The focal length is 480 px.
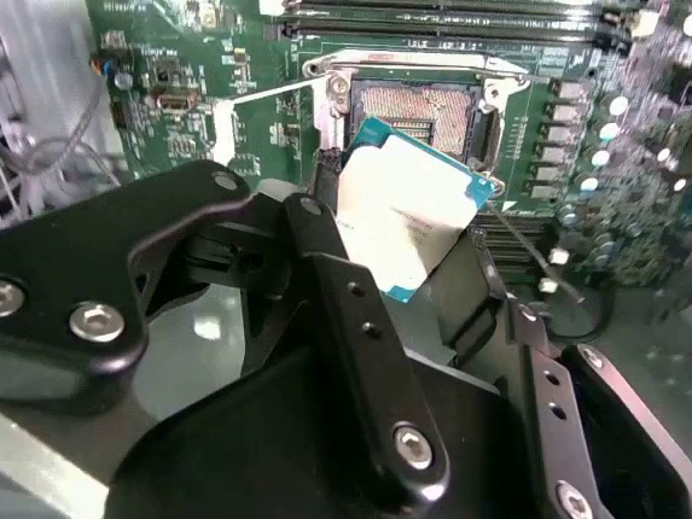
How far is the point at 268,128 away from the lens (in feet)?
0.76

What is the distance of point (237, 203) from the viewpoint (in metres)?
0.10

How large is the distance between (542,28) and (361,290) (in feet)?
0.56

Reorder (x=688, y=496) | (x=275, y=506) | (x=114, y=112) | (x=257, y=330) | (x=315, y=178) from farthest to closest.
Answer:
1. (x=114, y=112)
2. (x=315, y=178)
3. (x=257, y=330)
4. (x=688, y=496)
5. (x=275, y=506)

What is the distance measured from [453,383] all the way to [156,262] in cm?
6.0

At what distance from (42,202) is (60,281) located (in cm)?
25.3

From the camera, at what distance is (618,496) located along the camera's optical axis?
9.6cm

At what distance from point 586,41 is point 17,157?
0.28 meters

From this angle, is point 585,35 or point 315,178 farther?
point 585,35

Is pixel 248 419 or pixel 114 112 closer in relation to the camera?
pixel 248 419

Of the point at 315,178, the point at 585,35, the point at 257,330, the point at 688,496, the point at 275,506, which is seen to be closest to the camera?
the point at 275,506

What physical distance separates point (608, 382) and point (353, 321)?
6.8cm

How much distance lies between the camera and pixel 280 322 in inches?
3.96

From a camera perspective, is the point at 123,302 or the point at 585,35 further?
the point at 585,35

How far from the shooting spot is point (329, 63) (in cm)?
20.9

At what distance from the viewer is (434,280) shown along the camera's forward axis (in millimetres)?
162

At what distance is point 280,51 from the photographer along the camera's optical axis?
210 mm

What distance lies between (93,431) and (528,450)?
64 mm

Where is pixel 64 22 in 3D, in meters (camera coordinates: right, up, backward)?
(-0.131, 0.110, -0.220)

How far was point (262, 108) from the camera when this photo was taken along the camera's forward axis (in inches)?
8.89

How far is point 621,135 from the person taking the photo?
227 mm

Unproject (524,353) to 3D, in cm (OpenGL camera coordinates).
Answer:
(3.9, -2.0, -10.3)

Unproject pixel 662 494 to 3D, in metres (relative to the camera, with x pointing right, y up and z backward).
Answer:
(0.059, -0.044, -0.088)
